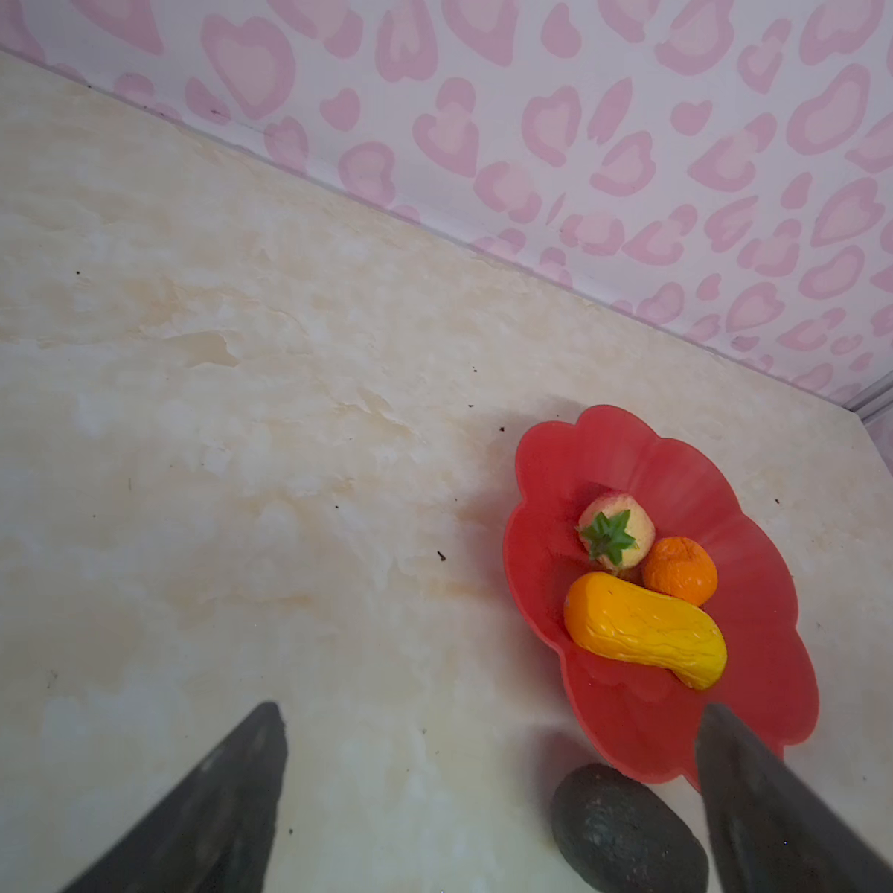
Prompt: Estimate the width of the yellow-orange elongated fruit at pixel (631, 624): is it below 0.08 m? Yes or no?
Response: Yes

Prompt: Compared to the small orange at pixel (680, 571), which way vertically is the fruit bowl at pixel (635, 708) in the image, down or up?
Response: down

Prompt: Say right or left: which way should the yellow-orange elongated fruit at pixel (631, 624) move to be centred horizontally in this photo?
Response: left

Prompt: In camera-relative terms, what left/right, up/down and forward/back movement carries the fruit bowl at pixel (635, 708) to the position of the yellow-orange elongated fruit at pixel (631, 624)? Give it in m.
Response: left by 0.006, up by 0.053 and back by 0.009

